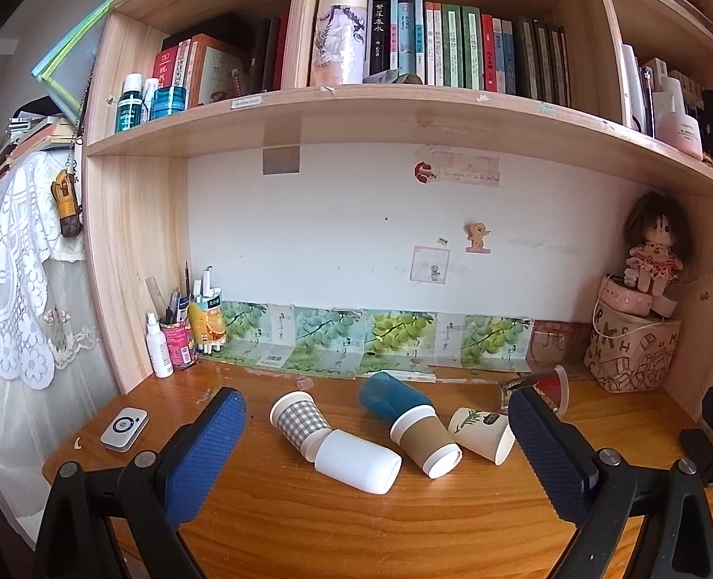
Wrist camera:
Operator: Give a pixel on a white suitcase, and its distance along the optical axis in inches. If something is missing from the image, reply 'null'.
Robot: null
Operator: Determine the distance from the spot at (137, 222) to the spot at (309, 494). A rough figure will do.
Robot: 22 in
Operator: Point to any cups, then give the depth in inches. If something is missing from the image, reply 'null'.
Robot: (427, 431), 14 in
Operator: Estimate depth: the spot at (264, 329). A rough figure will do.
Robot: 28 in
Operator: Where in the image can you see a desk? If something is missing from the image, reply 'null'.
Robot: (373, 538)
